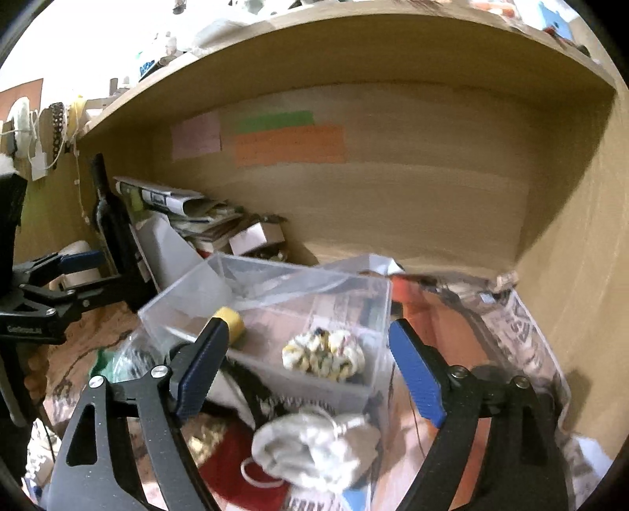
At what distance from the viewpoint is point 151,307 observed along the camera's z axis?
0.238m

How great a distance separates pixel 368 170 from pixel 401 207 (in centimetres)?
7.8

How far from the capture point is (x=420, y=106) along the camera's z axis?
0.275m

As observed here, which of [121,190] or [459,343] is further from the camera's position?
[121,190]

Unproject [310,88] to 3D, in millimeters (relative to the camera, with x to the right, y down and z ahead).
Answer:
(4, -274, 316)

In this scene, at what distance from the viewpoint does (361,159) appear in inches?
13.74

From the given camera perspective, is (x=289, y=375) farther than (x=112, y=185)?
No

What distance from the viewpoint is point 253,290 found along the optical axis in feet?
1.253

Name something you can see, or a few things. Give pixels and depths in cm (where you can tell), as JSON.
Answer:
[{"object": "clear plastic box", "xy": [354, 299]}, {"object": "grey-white cloth", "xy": [315, 448], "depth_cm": 12.3}, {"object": "dark bottle", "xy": [110, 220], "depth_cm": 30.2}]

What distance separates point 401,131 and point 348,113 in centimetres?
8.5

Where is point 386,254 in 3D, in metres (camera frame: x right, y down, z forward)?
(0.136, -0.011, 0.405)

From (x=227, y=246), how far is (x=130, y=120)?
30.5 centimetres

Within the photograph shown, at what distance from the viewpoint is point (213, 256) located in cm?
34.5

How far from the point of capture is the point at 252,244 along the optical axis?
39.8 cm

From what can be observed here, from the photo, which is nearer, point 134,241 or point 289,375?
point 289,375

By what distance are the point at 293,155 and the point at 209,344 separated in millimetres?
363

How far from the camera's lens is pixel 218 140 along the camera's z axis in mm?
412

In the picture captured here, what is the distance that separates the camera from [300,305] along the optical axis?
0.361m
